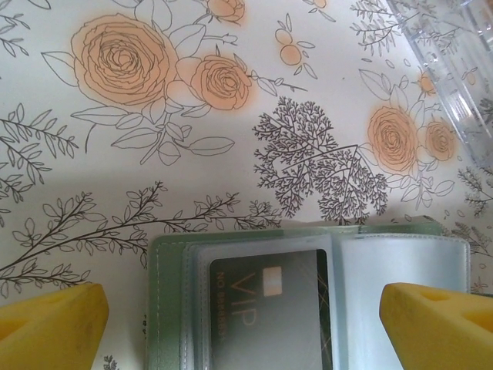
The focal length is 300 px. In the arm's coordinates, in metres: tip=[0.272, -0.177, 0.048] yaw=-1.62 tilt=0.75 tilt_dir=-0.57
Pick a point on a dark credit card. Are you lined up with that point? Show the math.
Dark credit card: at (271, 321)
Spot straight below the gripper: (230, 286)
Offset right in the picture: about 0.017 m
Offset up in the picture: about -0.015 m
Picture right, in the arm's axes = (cos(yaw), sin(yaw)) = (cos(-1.62), sin(-1.62)) = (-0.049, -0.999)
Picture up, in the arm's axes = (-sin(yaw), cos(yaw)) = (0.999, -0.049)
Move = offset right * picture right + offset up * picture up = 0.017 * (-0.049, -0.999) + (-0.015) * (0.999, -0.049) = (-0.016, -0.016) m
Goal = tip + move = (0.272, -0.177) + (-0.016, -0.016) = (0.256, -0.193) m
Distance to move = sqrt((-0.016)^2 + (-0.016)^2) = 0.023 m
Lined up (within 0.02 m)? 0.023 >= 0.02, so no
